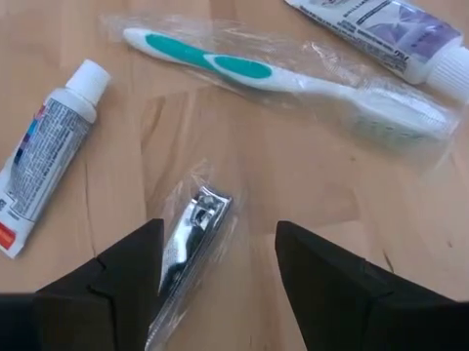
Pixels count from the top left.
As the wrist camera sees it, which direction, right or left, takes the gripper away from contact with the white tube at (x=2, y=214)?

right

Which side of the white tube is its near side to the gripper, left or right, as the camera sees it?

right

